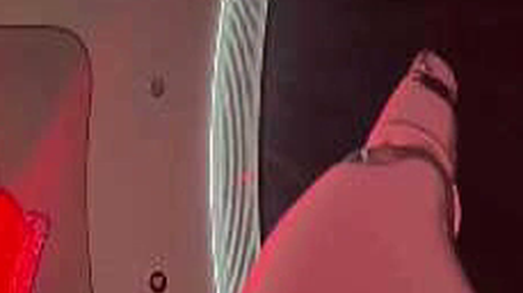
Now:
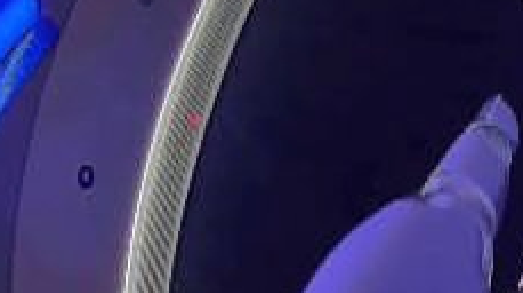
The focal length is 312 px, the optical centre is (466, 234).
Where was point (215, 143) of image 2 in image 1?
[270, 188]
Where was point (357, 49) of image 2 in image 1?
[384, 31]
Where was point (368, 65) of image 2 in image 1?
[402, 43]
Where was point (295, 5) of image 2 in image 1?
[306, 16]
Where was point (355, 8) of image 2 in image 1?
out of view
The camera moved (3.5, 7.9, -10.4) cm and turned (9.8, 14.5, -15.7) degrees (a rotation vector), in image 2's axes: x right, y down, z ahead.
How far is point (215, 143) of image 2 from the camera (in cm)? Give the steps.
Same point in image 1: (270, 188)
Lens distortion: too large to triangulate
Estimated depth ≈ 101.0 cm
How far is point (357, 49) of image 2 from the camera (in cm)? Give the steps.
Same point in image 1: (384, 31)
Lens distortion: too large to triangulate
Estimated depth ≈ 83.3 cm
